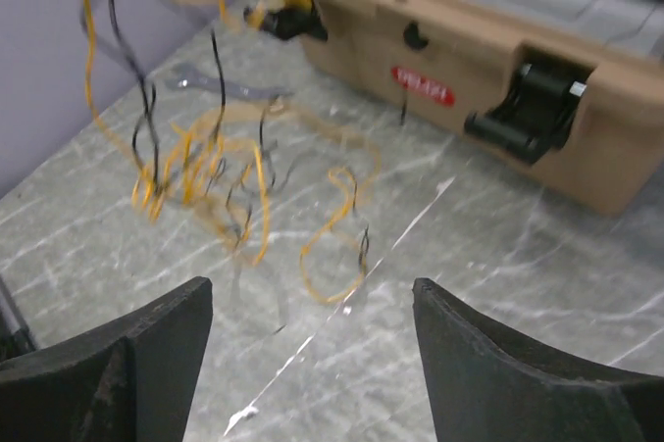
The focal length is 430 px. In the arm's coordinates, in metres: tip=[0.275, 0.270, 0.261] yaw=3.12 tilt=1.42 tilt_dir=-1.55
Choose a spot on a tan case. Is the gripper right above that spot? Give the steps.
Tan case: at (646, 97)
Spot straight below the gripper: (391, 406)
Error right in the picture ≈ 0.174 m
Error up in the picture ≈ 0.129 m
Picture right, in the arm's axes = (cos(yaw), sin(yaw)) = (cos(3.12), sin(3.12)) = (-1.000, 0.022)
Picture up, in the arm's axes = (-sin(yaw), cos(yaw)) = (-0.022, -1.000)
Move = error right × picture right + error up × picture up = 0.174 × (-1.000, 0.022) + 0.129 × (-0.022, -1.000) = (-0.177, -0.125) m
Goal = tip + move = (0.275, 0.270) + (-0.177, -0.125) = (0.098, 0.145) m
Distance to move = √((-0.177)² + (-0.125)²) = 0.217 m
Lined up (within 0.02 m)? 0.217 ≥ 0.02, so no
